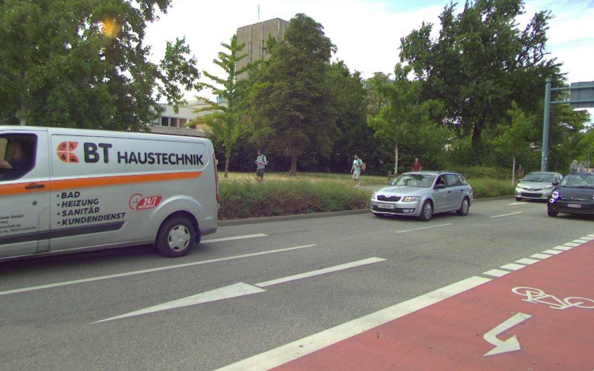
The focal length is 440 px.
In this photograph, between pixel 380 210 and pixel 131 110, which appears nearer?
pixel 380 210

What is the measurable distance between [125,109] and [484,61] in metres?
36.5

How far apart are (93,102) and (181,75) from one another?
292 inches

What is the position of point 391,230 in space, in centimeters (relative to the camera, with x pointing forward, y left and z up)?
(1090, -225, -103)

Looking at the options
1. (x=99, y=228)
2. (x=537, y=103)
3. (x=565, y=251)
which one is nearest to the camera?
(x=99, y=228)

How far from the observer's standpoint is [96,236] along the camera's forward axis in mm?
5986

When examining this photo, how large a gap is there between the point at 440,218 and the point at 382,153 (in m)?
29.7

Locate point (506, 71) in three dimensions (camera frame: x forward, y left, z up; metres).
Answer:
(41.89, -19.04, 10.08)

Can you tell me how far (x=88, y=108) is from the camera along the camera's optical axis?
13.9 m

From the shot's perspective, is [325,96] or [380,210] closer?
[380,210]

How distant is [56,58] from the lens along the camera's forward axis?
8588mm

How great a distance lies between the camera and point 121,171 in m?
6.22

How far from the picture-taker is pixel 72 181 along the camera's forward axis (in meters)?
5.65

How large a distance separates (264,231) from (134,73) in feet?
40.4

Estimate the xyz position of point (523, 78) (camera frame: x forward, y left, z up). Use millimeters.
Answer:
(42637, -20884, 9639)

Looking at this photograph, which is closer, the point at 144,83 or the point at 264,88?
the point at 144,83

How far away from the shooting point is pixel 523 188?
23096 millimetres

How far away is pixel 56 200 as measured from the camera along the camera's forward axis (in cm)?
554

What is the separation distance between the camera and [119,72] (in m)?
18.8

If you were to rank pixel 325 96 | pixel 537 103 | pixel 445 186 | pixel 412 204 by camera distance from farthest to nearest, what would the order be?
pixel 537 103 → pixel 325 96 → pixel 445 186 → pixel 412 204

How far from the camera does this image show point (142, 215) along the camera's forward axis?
6.44 metres

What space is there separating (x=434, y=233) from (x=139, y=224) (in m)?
6.96

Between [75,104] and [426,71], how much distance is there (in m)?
37.6
